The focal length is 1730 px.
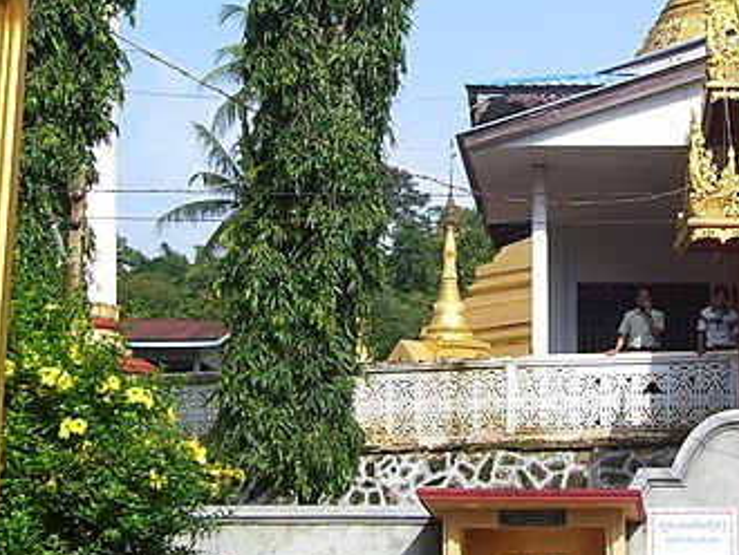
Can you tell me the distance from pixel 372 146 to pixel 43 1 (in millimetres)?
3515

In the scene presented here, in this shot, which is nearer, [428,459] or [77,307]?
[77,307]

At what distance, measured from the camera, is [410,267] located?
2042 inches

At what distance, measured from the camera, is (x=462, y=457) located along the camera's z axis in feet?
60.1

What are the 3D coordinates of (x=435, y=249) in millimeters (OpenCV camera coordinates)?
(1949, -824, 51001)

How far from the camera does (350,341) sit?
56.6 feet

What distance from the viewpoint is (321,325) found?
16.9 m

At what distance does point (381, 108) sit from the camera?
1806cm

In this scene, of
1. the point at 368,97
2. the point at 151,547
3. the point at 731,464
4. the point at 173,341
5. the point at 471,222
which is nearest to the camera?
the point at 151,547

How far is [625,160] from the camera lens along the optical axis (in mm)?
20094

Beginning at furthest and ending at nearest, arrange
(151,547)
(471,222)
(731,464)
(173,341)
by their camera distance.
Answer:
(471,222)
(173,341)
(731,464)
(151,547)

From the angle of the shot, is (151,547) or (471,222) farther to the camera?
(471,222)

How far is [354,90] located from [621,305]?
725cm

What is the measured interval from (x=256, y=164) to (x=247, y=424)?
255cm

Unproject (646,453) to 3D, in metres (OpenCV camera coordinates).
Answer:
(2.82, 1.80, 17.61)

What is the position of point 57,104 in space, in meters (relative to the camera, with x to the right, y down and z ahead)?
(-3.03, -1.70, 17.27)

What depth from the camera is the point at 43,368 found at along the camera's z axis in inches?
324

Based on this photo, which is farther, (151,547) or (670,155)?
(670,155)

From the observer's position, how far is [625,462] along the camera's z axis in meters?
17.7

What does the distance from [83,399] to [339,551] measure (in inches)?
249

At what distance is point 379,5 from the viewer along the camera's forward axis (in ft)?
58.3

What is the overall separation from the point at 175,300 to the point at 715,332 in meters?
32.4

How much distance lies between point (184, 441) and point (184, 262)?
51575mm
